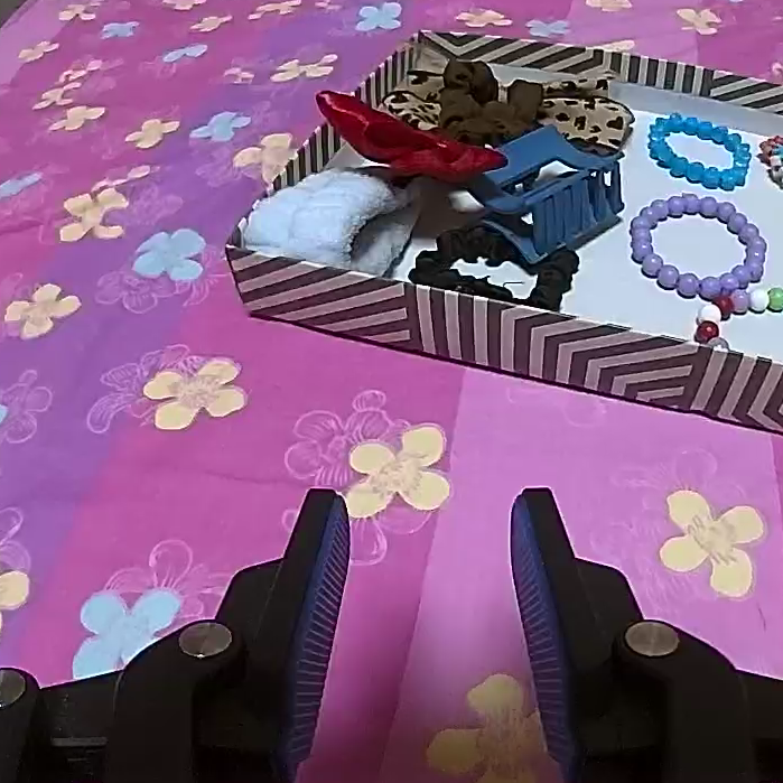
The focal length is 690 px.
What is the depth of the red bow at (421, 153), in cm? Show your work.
Physical size ≈ 6.6 cm
Edges: (324, 117), (477, 174)
Size in the image = √((477 − 324)² + (174 − 117)²) = 163 px
Depth = focal length × physical size / size in the image = 690 × 6.6 / 163 = 27.9 cm
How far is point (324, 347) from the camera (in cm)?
27.3
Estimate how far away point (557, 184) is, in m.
0.276
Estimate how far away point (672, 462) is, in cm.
22.6
